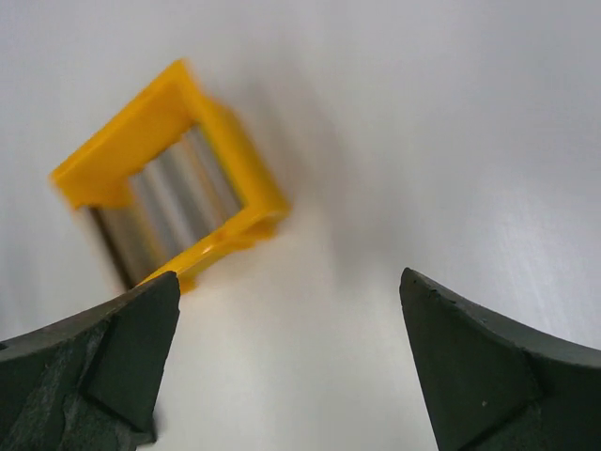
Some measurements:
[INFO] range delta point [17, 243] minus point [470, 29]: 14.6 centimetres
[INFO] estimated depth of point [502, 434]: 7.8 centimetres
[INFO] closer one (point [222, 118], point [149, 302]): point [149, 302]
